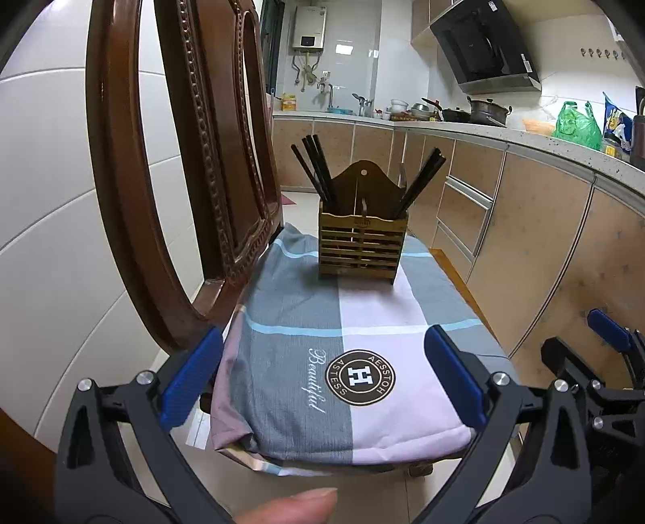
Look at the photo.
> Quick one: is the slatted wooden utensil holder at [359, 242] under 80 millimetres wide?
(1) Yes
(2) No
2
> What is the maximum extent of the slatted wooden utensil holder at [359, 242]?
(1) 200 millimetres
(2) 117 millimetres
1
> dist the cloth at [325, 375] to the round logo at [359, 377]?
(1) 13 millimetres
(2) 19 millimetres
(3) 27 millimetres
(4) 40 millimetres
4
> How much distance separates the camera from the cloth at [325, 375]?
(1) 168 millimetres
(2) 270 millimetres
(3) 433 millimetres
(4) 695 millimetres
2
